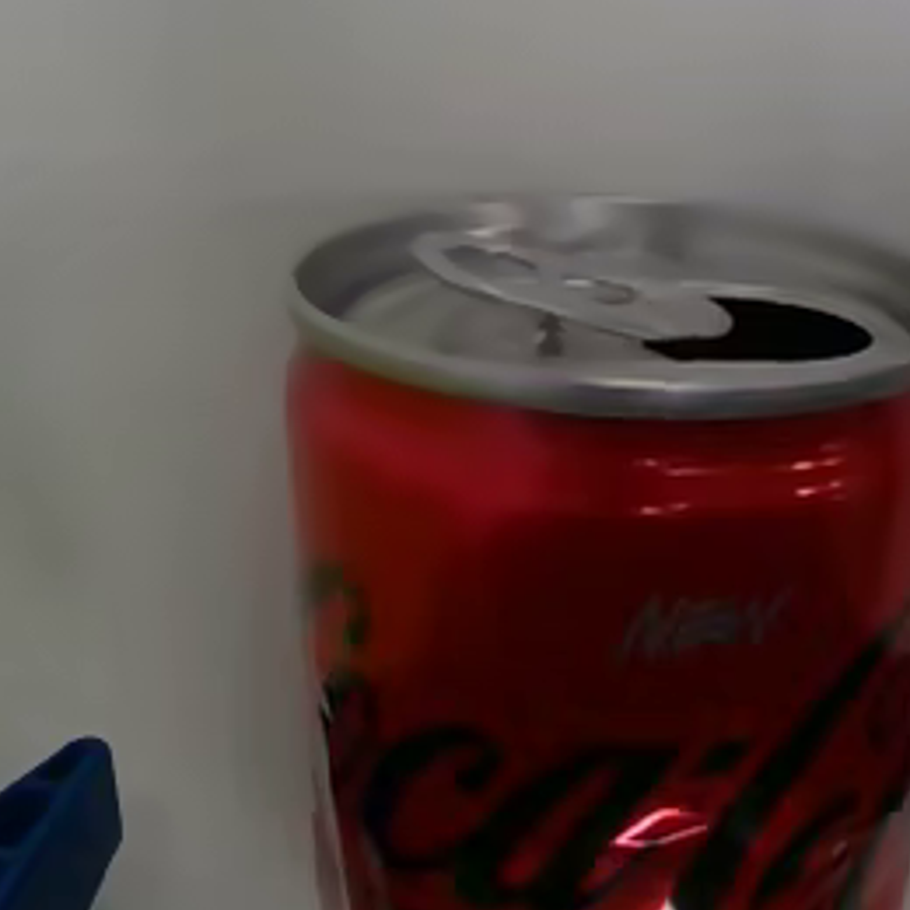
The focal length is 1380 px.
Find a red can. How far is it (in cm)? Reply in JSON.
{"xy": [628, 617], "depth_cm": 8.8}
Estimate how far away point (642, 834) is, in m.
0.093
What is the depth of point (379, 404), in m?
0.092
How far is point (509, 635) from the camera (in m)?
0.090
